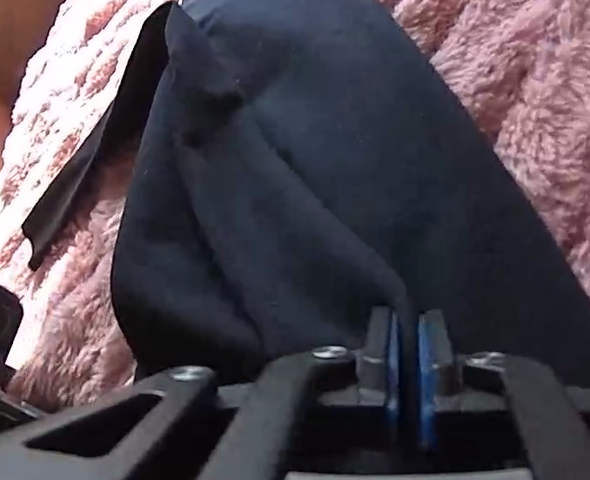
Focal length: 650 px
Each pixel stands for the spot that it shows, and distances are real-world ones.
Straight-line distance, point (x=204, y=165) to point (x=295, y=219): 2.3 inches.
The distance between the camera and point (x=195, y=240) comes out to 8.8 inches.
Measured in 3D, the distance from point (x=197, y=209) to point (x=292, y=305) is 2.5 inches.
